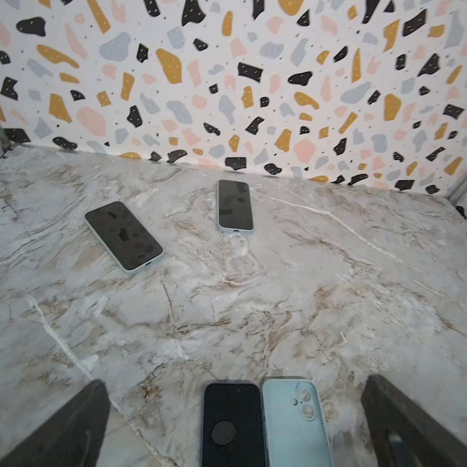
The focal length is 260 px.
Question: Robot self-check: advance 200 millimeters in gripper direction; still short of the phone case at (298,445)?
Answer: no

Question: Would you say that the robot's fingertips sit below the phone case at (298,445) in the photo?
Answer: no

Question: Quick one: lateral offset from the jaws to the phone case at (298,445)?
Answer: right 76 millimeters

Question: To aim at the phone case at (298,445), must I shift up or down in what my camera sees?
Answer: down

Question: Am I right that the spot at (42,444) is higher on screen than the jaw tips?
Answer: no

